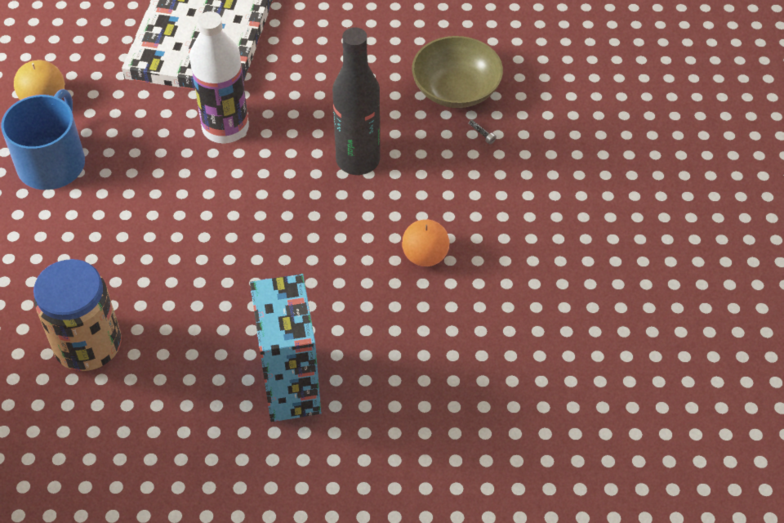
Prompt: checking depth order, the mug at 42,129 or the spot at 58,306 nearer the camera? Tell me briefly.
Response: Closer: the spot at 58,306

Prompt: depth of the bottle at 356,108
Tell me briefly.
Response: Maybe 1.66 metres.

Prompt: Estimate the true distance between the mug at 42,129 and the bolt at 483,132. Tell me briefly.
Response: 0.60 metres

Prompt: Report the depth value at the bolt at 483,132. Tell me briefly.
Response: I'd say 1.80 metres.

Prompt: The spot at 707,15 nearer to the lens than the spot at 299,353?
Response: nope

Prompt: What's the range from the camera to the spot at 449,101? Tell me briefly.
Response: Roughly 1.79 metres.

